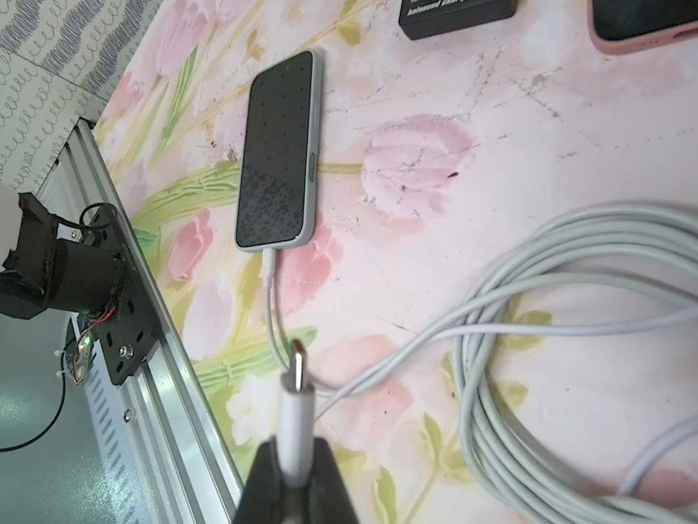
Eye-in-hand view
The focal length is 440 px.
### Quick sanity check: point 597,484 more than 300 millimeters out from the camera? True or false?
false

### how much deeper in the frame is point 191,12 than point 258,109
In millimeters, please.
125

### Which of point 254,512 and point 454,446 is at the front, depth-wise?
point 254,512

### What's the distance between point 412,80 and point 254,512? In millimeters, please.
272

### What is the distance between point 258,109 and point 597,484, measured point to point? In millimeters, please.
309

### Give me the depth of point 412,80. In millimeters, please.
294

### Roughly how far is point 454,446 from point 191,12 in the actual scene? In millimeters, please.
497

